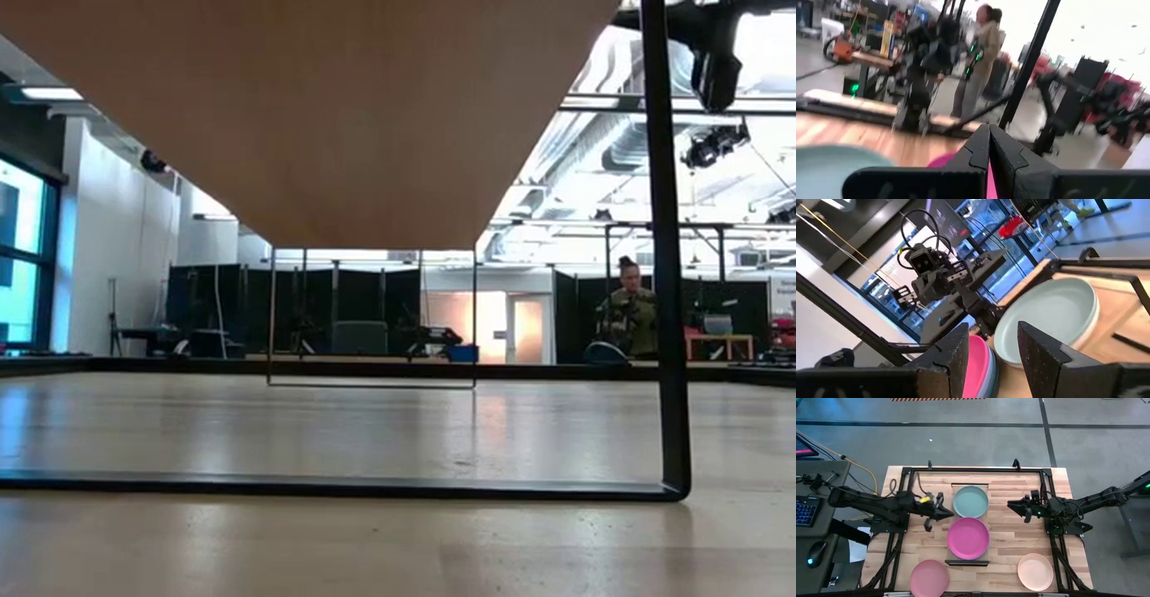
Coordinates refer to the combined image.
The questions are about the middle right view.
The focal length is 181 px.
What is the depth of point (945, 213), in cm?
109.8
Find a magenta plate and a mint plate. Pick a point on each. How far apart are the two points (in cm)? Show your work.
Magenta plate: at (978, 355), depth ≈ 32.3 cm
Mint plate: at (1050, 318), depth ≈ 30.5 cm
Offset in the image plane ≈ 13.9 cm
Depth offset = 32.3 - 30.5 = 1.8 cm
Distance = √(offset in the image plane² + depth offset²) = √(13.9² + 1.8²) = 14.0 cm
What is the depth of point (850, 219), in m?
3.095
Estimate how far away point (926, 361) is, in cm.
6.1
